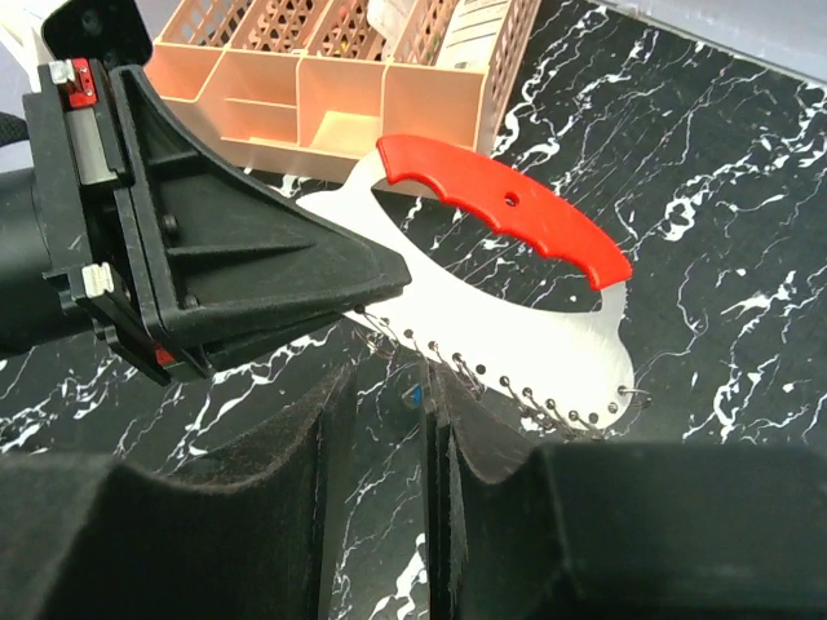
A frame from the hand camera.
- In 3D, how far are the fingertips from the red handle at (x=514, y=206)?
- The gap is 9.5 cm.
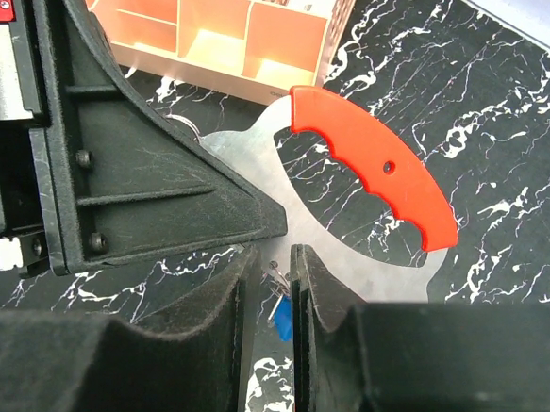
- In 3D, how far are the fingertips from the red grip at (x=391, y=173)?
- The gap is 6.9 cm.
